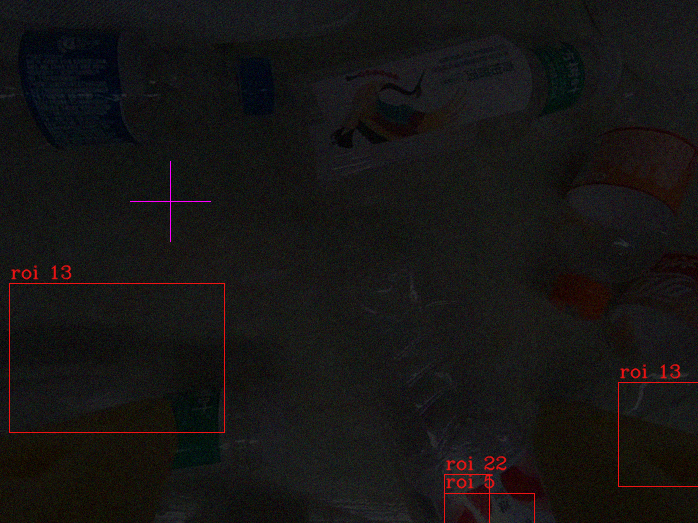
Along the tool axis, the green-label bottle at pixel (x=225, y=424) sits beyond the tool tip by 6 cm.
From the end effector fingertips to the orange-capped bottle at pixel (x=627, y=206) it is 23 cm.
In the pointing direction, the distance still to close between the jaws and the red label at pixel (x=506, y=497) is 5 cm.
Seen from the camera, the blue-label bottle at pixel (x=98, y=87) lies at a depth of 20 cm.
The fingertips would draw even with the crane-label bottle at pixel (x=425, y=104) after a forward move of 16 cm.
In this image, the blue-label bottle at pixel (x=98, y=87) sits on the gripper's left.
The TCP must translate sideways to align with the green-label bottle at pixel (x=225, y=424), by 6 cm left.
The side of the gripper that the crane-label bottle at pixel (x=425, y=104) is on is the right.
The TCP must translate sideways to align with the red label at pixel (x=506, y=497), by 7 cm right.
